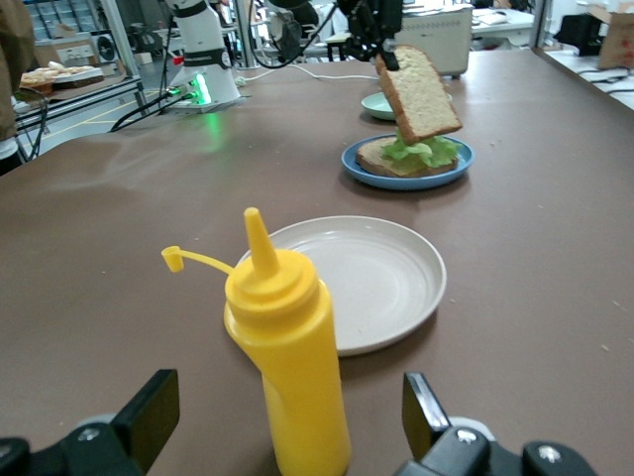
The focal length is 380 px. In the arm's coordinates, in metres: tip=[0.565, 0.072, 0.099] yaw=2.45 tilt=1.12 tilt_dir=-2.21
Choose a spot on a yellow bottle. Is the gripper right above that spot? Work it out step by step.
Yellow bottle: at (278, 311)
Going straight down, the gripper lands at: (294, 379)
Offset right in the picture ≈ -0.001 m
Offset up in the picture ≈ -0.001 m
Picture right, in the arm's axes = (cos(yaw), sin(yaw)) = (cos(2.45), sin(2.45)) = (-0.770, 0.638)
Picture up, in the arm's axes = (-sin(yaw), cos(yaw)) = (-0.638, -0.770)
Move = offset right · picture right + offset up · picture up = -0.001 · (-0.770, 0.638) + (-0.001) · (-0.638, -0.770) = (0.001, 0.000) m
New position = tip + move = (0.565, 0.072) + (0.001, 0.000) = (0.566, 0.072) m
Distance to move = √(0.001² + 0.000²) = 0.001 m
Lined up (within 0.02 m)? 0.001 < 0.02, so yes
